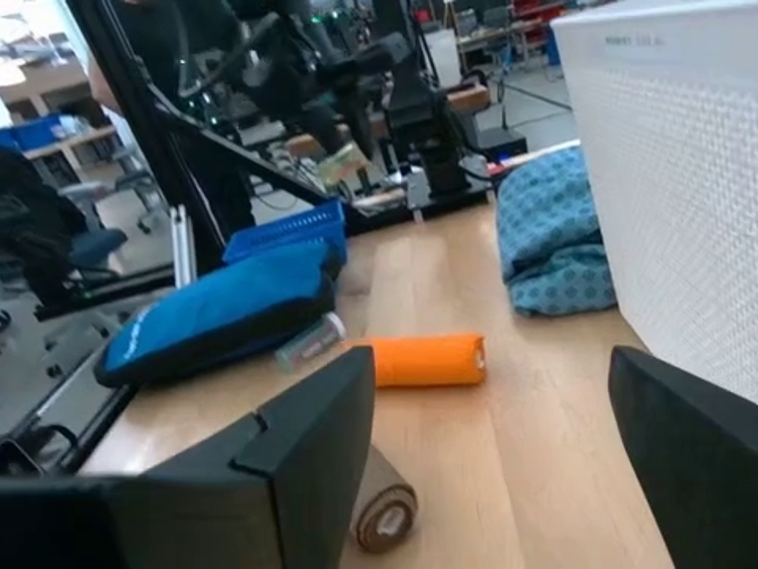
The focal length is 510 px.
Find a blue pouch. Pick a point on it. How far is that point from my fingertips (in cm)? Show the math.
Where the fingertips would meet: pixel (501, 369), depth ≈ 10.9 cm
Blue pouch: pixel (248, 307), depth ≈ 46.8 cm
Forward = object depth - fingertip depth = 46.8 - 10.9 = 35.9 cm
Right of the fingertips ≈ -19.6 cm
Down from the fingertips ≈ 0.5 cm
Straight-line distance = √(forward² + right² + down²) = √(35.9² + (-19.6)² + 0.5²) = 40.9 cm
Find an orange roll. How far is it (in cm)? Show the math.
Pixel: (441, 361)
Edges: (421, 338), (423, 387)
Size in the image = √((423 - 421)² + (387 - 338)²) = 49 px
True size ≈ 3.6 cm
Distance = focal length × true size / size in the image = 510 × 3.6 / 49 = 37.5 cm
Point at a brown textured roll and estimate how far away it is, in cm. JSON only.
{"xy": [384, 512], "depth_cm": 26.1}
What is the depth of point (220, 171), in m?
0.72
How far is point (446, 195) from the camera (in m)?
0.73
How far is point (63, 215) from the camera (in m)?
2.85
